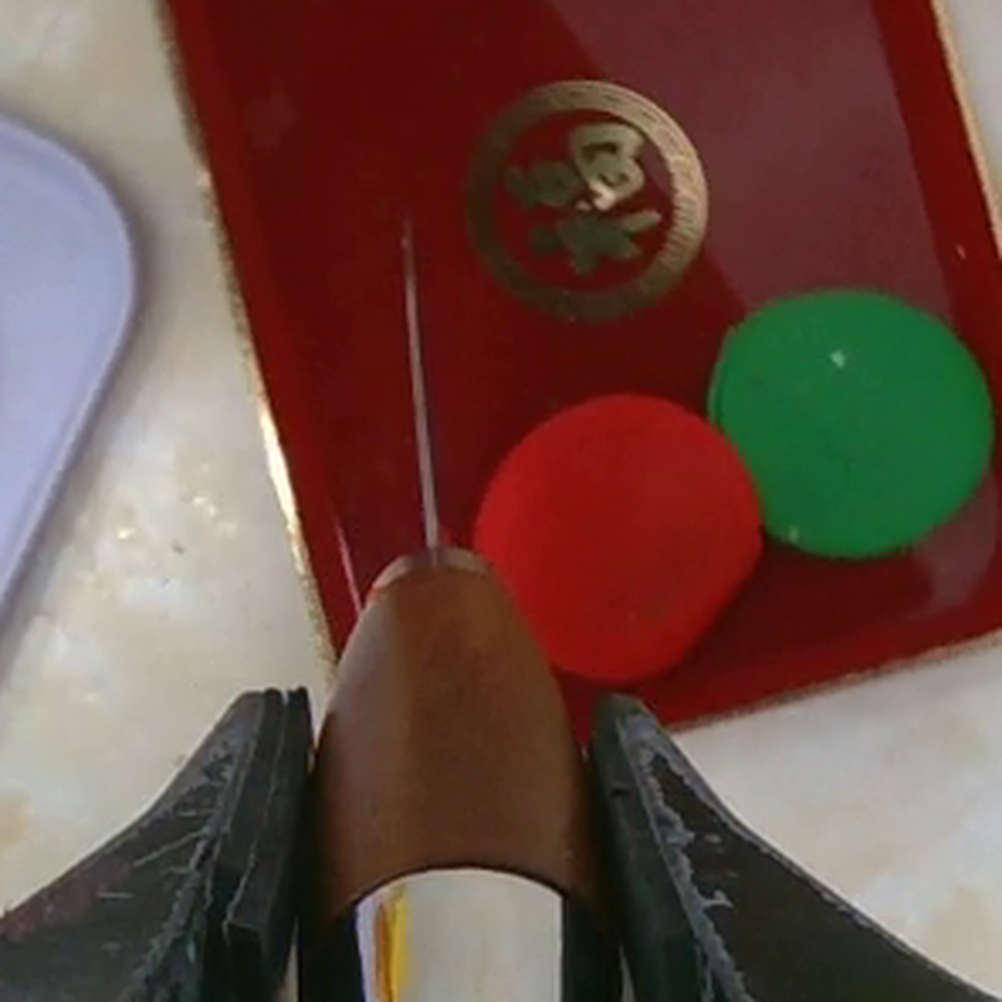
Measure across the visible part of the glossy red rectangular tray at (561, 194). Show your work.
Actual span ≈ 17.1 cm
Opposite edges: (237, 278), (955, 93)
Span in pixels = √((955 − 237)² + (278 − 93)²) = 741 px
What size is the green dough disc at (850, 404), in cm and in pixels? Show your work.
Actual span ≈ 6.1 cm
Opposite edges: (799, 297), (917, 541)
Span in pixels = √((917 − 799)² + (541 − 297)²) = 271 px
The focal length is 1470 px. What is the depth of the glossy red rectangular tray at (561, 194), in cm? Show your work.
Distance from the camera = focal length × actual span ÷ span in pixels = 1470 × 17.1 ÷ 741 = 33.9 cm
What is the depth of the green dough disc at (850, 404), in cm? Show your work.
Distance from the camera = focal length × actual span ÷ span in pixels = 1470 × 6.1 ÷ 271 = 33.1 cm
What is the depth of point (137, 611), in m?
0.33
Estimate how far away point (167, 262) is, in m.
0.34
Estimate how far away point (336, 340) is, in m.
0.33
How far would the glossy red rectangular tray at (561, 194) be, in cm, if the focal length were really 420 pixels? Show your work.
Distance from the camera = focal length × actual span ÷ span in pixels = 420 × 17.1 ÷ 741 = 9.7 cm
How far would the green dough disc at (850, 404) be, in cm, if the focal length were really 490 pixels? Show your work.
Distance from the camera = focal length × actual span ÷ span in pixels = 490 × 6.1 ÷ 271 = 11.0 cm
